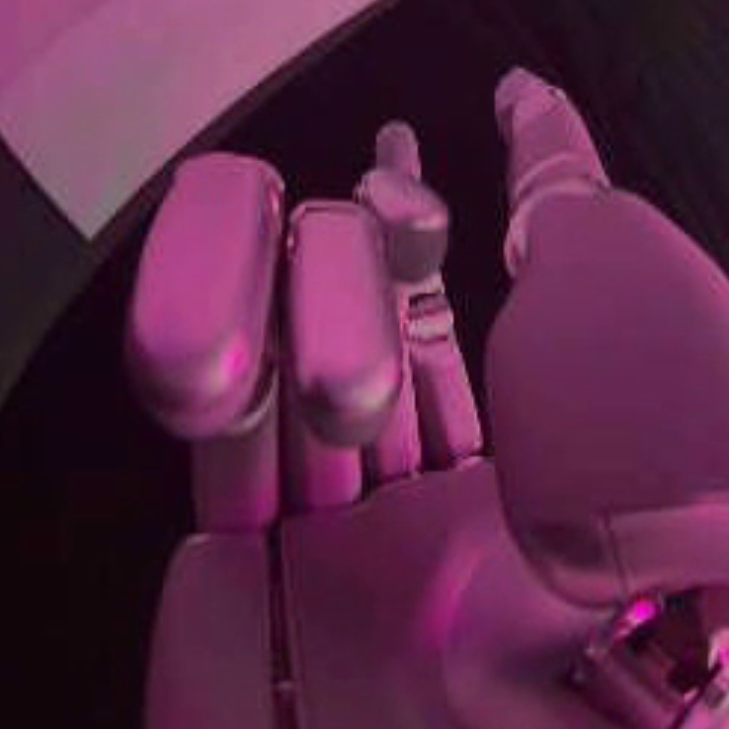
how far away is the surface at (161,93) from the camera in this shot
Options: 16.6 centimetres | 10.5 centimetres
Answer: 16.6 centimetres
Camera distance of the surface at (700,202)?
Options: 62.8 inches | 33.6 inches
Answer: 33.6 inches
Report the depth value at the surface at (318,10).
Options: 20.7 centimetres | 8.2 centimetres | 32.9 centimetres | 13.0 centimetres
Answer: 20.7 centimetres
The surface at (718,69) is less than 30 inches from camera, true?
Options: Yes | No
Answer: No
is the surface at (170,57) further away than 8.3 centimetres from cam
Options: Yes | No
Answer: Yes
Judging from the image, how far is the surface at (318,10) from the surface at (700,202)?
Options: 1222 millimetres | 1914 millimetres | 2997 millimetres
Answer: 1222 millimetres
